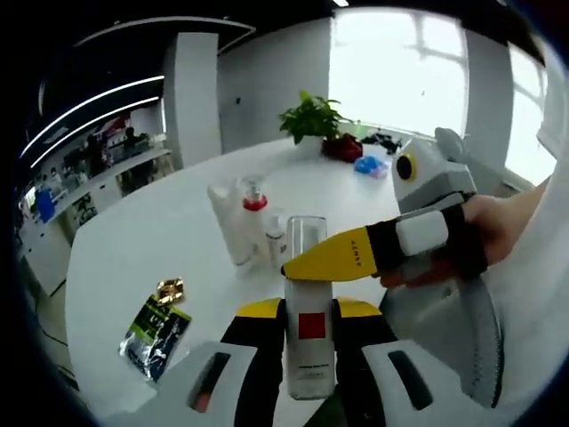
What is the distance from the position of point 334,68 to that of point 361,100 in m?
0.544

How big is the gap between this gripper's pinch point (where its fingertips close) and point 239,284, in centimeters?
23.4

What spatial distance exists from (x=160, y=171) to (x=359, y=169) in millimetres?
2910

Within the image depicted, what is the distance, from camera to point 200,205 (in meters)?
0.559

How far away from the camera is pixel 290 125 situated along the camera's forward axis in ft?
3.088

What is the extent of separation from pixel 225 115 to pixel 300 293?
3626 millimetres

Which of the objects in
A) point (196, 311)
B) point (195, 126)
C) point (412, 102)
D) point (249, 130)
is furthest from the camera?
point (249, 130)

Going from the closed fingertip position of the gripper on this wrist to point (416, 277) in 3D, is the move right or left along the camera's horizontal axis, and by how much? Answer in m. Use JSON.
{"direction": "right", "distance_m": 0.098}

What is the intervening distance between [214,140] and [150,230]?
266.3 centimetres

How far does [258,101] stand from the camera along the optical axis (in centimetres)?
245.8

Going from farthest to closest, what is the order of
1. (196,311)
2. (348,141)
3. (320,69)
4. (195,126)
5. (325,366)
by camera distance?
1. (195,126)
2. (320,69)
3. (348,141)
4. (196,311)
5. (325,366)

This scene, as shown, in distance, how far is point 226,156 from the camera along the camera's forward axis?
1.115m

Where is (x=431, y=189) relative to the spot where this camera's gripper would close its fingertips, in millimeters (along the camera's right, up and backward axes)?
(107, 74, -2)

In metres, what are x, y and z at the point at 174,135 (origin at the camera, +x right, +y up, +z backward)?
(-1.837, 1.201, -2.042)

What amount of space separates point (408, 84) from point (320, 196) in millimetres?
2012

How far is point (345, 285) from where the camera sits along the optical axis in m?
0.319

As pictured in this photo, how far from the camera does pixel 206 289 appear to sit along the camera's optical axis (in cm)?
30.0

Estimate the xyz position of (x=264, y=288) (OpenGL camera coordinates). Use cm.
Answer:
(-6.8, -12.2, -31.3)

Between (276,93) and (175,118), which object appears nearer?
(175,118)

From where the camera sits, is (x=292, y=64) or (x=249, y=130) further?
(x=249, y=130)

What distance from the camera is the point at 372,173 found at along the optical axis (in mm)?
770

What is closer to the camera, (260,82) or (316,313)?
(316,313)

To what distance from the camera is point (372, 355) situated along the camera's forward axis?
0.168 feet

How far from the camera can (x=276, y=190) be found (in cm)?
64.8

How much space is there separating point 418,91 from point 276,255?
2293mm

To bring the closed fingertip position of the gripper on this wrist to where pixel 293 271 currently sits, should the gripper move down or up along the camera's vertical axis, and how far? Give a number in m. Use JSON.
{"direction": "up", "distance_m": 0.022}

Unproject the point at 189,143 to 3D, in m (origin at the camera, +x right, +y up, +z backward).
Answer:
(-1.637, 1.097, -2.212)
